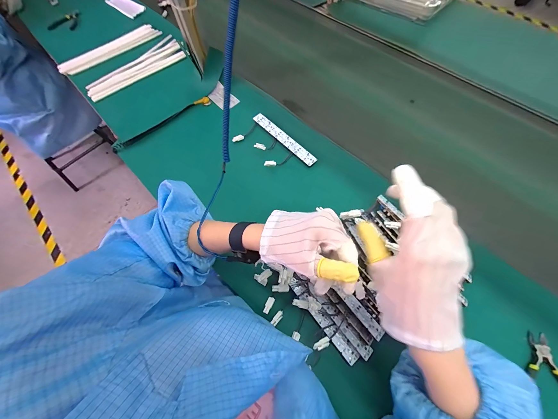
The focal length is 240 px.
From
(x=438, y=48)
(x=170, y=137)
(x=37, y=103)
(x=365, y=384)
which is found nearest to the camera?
(x=365, y=384)

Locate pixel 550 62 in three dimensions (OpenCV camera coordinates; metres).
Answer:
(0.778, -0.421, 0.679)

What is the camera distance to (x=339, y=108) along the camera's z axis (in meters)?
0.63

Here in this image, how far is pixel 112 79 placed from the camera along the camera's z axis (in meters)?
0.72

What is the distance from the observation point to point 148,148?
617mm

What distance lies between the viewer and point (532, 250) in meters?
0.64

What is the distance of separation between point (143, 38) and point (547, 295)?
1272 millimetres

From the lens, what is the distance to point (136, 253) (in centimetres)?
30.6

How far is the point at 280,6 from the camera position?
0.75 meters

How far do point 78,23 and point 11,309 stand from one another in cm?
146.0

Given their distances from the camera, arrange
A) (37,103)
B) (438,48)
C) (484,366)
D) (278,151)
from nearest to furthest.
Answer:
(484,366), (278,151), (438,48), (37,103)

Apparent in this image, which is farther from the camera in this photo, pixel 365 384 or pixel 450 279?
pixel 365 384

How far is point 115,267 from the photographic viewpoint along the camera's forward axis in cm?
27.5

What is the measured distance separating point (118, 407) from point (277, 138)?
0.51 m

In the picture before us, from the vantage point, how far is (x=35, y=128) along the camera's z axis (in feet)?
4.39

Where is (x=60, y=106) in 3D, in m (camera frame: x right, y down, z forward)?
(-1.279, -0.600, 1.384)

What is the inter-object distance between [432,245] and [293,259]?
125 mm

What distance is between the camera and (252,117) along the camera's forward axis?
595mm

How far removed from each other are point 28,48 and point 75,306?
2.17m

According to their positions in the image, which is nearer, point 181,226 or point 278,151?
point 181,226

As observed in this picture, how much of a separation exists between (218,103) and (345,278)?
61.6 centimetres

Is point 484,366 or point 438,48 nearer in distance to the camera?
point 484,366

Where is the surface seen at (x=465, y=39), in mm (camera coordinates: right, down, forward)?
(610, -556, 774)
